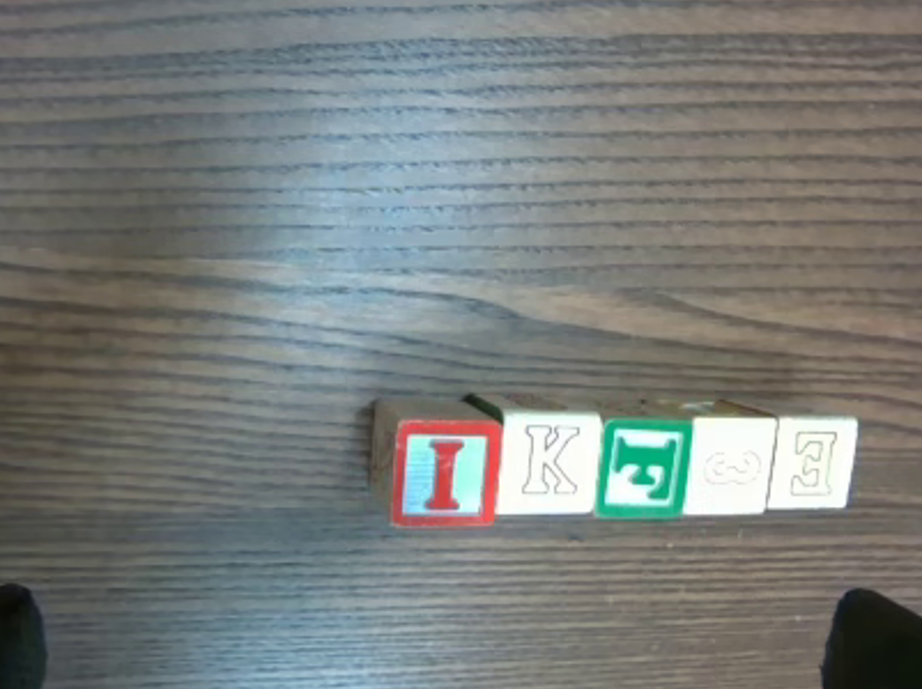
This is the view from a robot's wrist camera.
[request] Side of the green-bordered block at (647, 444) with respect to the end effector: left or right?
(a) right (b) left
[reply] a
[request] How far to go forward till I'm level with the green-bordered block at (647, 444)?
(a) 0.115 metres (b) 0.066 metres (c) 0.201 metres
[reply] a
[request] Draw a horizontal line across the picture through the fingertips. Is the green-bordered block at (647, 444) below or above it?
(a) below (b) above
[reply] b
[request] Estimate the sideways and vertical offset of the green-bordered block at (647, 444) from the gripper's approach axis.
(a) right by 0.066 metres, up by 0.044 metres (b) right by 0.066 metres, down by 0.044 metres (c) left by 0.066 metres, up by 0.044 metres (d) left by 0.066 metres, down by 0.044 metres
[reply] b
